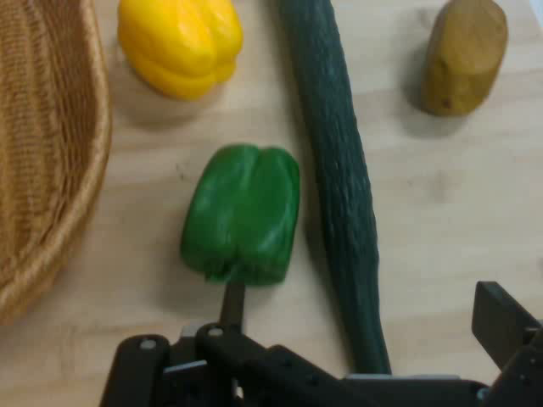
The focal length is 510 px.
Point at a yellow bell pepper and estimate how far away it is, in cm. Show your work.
Position in the image: (181, 44)
Edges: (123, 49), (240, 49)
Span in pixels = 240 − 123 = 117 px
Real span ≈ 7.7 cm
Distance from the camera = focal length × real span ÷ span in pixels = 510 × 7.7 ÷ 117 = 33.6 cm
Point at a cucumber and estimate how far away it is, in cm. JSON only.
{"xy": [308, 20], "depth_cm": 36.3}
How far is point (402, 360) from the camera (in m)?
0.317
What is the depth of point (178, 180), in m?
0.353
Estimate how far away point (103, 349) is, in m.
0.313
